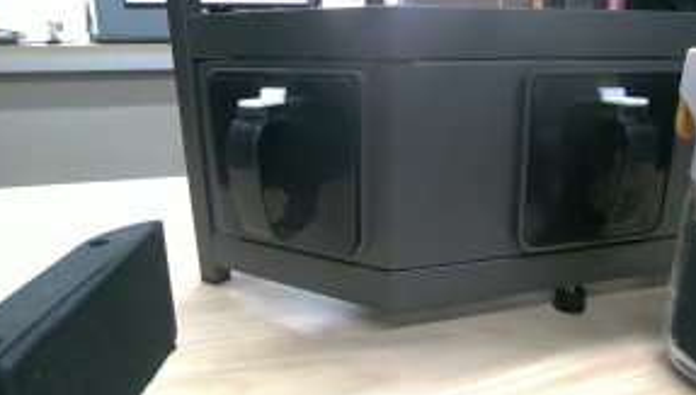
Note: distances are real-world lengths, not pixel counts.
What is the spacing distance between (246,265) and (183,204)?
0.618ft

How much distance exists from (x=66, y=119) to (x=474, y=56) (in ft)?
5.028

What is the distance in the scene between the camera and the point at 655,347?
0.227 metres

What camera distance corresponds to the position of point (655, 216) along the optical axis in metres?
0.260

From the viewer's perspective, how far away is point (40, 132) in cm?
147.1

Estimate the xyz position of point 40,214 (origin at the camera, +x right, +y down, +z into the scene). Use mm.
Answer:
(-237, 13, 415)

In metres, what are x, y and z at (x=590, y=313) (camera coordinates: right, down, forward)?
(0.121, 0.058, 0.256)

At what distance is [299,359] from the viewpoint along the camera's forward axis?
21.8 cm

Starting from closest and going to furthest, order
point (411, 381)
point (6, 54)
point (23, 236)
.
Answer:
point (411, 381), point (23, 236), point (6, 54)

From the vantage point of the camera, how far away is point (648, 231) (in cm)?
26.2

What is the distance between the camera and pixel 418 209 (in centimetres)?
21.8

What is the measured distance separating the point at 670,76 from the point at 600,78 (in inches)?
1.62

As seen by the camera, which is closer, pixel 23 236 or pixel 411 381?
pixel 411 381

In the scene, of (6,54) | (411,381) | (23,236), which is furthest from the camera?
(6,54)

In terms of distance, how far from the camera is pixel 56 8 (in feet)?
9.841

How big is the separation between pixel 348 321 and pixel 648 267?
157 millimetres

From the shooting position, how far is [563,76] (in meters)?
0.224

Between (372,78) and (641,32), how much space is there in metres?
0.130

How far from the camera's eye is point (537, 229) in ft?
0.785

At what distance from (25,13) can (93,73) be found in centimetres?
200.0

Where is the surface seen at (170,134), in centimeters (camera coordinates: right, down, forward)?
(-52.5, -18.7, 159.6)

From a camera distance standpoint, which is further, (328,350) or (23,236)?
(23,236)

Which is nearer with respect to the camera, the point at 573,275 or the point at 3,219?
the point at 573,275
